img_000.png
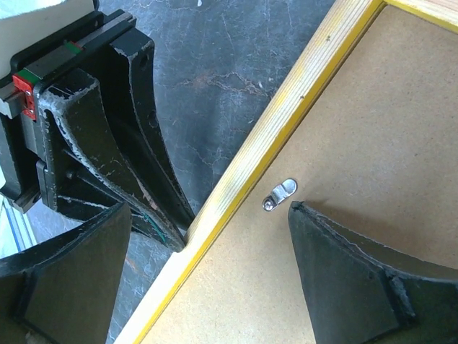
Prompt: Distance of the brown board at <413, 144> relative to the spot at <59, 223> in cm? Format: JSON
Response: {"value_cm": 39.0}

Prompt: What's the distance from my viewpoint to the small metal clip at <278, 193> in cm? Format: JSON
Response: {"value_cm": 16.2}

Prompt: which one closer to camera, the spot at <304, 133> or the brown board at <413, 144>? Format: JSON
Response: {"value": "brown board at <413, 144>"}

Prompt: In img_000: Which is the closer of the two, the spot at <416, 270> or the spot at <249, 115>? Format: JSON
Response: {"value": "spot at <416, 270>"}

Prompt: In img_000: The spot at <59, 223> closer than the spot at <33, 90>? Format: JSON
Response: {"value": false}

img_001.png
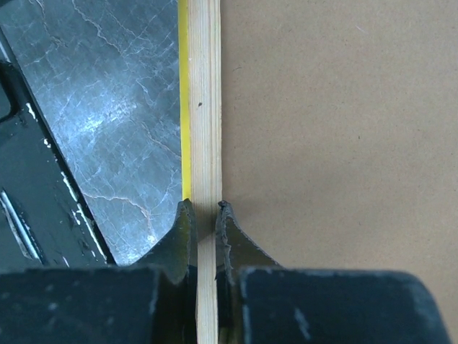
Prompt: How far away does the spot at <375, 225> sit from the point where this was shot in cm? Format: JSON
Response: {"value_cm": 18.0}

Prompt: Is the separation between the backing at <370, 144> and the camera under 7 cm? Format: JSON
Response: {"value": false}

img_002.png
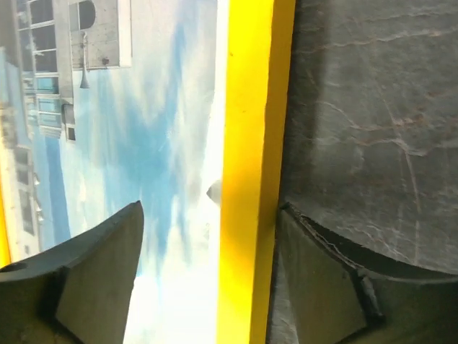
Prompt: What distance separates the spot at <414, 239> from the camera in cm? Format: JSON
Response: {"value_cm": 13.3}

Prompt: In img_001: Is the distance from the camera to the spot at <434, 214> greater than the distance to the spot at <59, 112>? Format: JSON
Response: {"value": false}

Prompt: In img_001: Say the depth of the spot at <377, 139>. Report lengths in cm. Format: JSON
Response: {"value_cm": 16.9}

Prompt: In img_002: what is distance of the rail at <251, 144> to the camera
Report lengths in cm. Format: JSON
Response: {"value_cm": 14.1}

